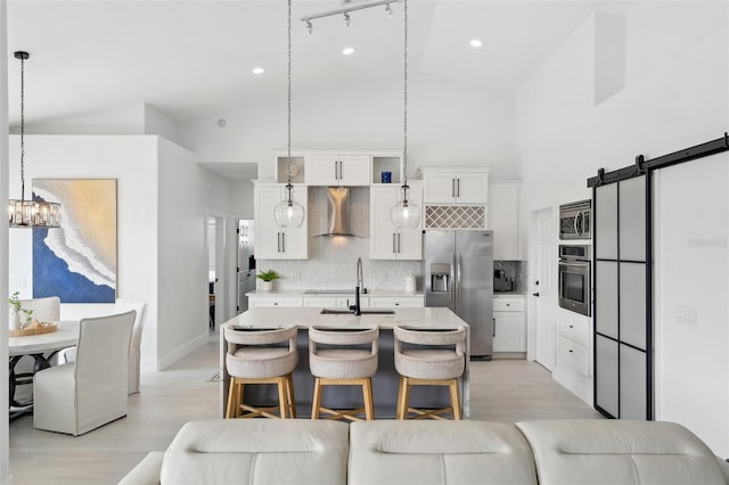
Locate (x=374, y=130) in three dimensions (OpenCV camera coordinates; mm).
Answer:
(138, -1595, 6816)

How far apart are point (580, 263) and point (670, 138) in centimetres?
161

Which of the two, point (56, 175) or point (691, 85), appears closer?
point (691, 85)

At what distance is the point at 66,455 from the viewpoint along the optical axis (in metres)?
3.27

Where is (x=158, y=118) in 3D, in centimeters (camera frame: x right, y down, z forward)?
(-265, -159, 618)

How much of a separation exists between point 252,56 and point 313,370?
3538mm

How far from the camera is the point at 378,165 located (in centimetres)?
672

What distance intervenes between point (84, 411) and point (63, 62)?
310cm

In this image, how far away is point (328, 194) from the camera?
650 cm

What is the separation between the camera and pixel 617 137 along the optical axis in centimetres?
392

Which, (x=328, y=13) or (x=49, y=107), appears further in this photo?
(x=49, y=107)

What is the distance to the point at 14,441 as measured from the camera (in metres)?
3.49

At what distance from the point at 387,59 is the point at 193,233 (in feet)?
11.4

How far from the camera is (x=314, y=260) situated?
6824mm

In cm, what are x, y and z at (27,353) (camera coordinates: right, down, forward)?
(-249, 82, 354)

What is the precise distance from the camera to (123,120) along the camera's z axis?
226 inches

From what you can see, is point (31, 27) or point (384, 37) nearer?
point (31, 27)

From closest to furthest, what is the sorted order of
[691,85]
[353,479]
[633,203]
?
[353,479], [691,85], [633,203]

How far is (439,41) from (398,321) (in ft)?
11.8

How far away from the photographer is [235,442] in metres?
1.50

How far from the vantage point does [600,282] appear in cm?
409

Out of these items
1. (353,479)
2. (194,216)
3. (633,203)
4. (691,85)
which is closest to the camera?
(353,479)

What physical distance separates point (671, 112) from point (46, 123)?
6.46 m
